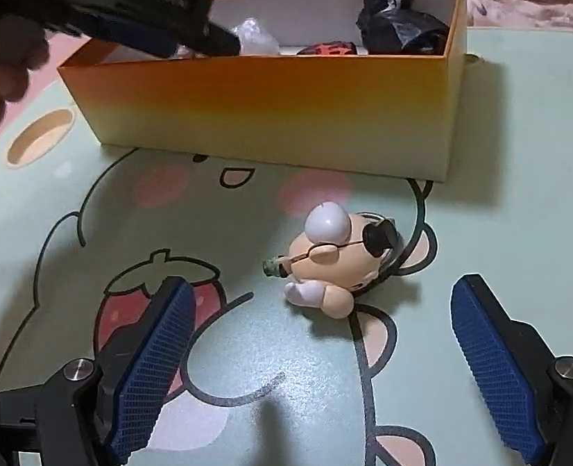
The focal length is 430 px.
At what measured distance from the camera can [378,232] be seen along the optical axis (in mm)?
147

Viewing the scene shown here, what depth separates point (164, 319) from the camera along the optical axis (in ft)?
0.33

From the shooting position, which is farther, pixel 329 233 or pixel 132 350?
pixel 329 233

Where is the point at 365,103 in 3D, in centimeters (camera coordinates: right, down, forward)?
(3.3, -5.5, 17.3)

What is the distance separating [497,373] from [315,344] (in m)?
0.09

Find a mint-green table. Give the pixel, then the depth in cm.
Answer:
(566,127), 19.5 cm

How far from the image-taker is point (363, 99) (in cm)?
17.1

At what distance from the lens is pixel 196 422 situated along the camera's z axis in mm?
152

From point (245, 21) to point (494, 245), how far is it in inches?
9.49

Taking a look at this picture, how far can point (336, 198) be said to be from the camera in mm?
207

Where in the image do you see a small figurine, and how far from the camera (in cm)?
(337, 264), 14.8 cm

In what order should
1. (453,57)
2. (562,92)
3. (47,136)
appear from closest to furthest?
(453,57) → (562,92) → (47,136)

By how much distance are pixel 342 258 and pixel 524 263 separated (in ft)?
0.26

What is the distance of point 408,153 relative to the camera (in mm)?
187

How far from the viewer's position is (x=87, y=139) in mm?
309

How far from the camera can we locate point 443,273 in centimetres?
16.6

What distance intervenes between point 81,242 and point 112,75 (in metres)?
0.10

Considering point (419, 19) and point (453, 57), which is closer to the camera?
point (453, 57)

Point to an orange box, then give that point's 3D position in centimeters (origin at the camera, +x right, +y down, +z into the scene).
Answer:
[281, 106], at (-0.2, -5.8, 19.3)

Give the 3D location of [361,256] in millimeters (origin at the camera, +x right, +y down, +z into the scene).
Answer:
(26, 8, 147)
